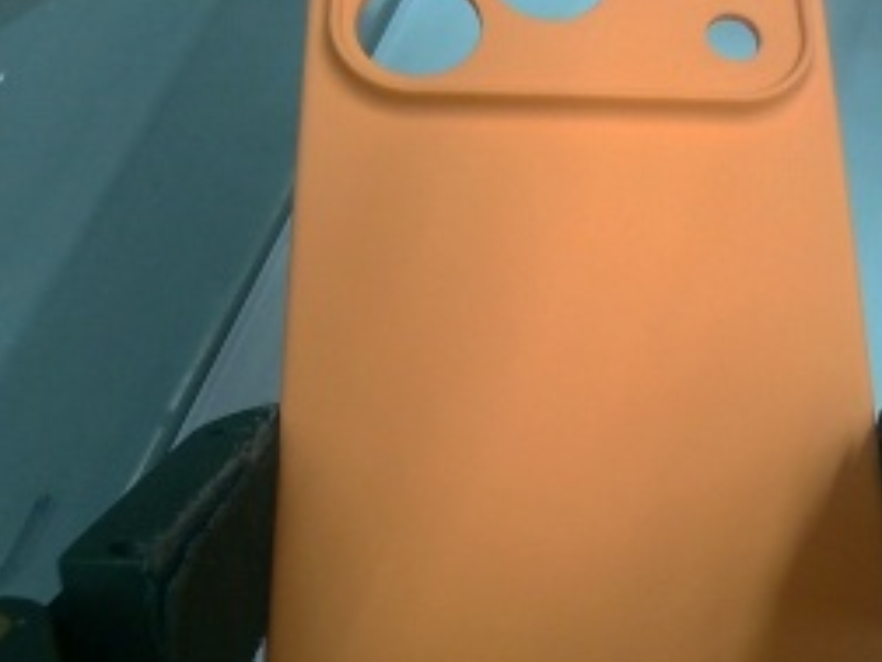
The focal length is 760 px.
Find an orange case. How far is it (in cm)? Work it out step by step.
Position in the image: (582, 642)
Endpoints: (285, 402), (869, 402)
Span in pixels = 869 − 285 = 584 px
True span ≈ 7.1 cm
Distance = focal length × true span / span in pixels = 760 × 7.1 / 584 = 9.2 cm
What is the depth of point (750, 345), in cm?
9.3
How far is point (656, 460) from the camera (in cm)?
9.0
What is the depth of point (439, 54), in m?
0.193
